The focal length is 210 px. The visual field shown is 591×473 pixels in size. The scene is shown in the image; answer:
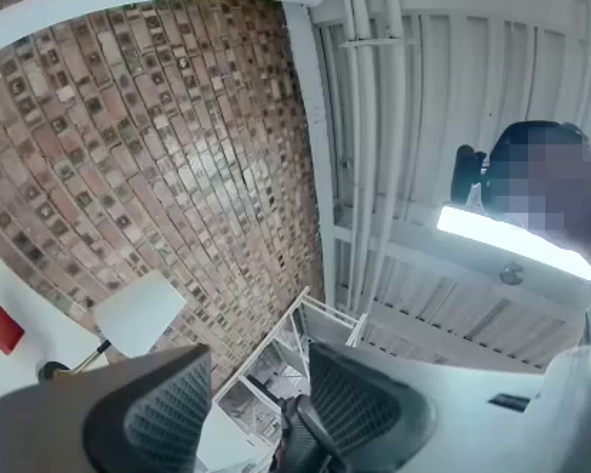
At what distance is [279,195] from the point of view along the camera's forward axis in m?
1.392

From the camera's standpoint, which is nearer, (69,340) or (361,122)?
(69,340)

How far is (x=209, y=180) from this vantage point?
0.918 metres

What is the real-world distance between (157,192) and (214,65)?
0.610 metres

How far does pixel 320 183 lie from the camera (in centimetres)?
180.6

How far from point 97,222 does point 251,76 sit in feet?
3.185

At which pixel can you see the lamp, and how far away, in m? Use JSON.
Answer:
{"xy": [140, 313], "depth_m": 0.380}

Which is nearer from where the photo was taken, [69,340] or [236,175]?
[69,340]

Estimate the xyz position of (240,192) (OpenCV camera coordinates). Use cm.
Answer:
(-28.9, -23.8, 110.5)

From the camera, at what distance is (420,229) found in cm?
211.4

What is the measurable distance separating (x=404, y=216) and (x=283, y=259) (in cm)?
139.7

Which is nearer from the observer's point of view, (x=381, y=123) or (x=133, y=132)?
(x=133, y=132)

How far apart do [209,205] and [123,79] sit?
2.074 feet

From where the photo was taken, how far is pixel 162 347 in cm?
93.8

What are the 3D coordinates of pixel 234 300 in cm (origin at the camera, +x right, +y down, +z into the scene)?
(-38.8, 42.3, 133.3)

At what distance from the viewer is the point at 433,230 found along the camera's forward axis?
2.067 meters

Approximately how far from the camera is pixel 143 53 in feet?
1.634

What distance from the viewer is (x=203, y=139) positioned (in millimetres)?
828
